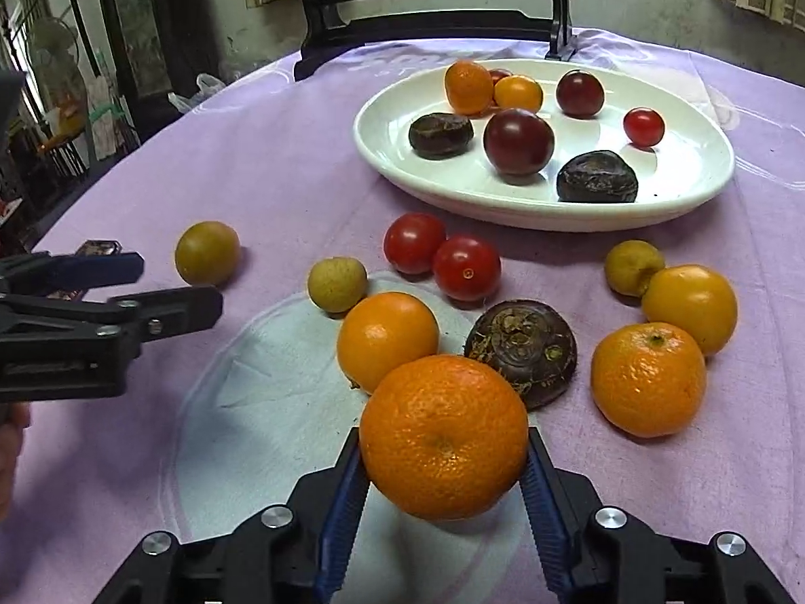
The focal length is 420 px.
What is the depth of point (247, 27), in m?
1.101
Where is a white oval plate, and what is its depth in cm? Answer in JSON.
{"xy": [694, 178], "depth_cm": 21.7}
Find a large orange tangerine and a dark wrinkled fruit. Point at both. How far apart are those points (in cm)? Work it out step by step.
Large orange tangerine: pixel (444, 437), depth ≈ 9.6 cm
Dark wrinkled fruit: pixel (521, 349), depth ≈ 14.5 cm
Gap in the image plane ≈ 3.3 cm
Depth gap = 14.5 - 9.6 = 4.9 cm
Straight-line distance = √(gap in the image plane² + depth gap²) = √(3.3² + 4.9²) = 5.9 cm
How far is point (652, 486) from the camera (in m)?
0.125
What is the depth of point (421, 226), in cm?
18.7
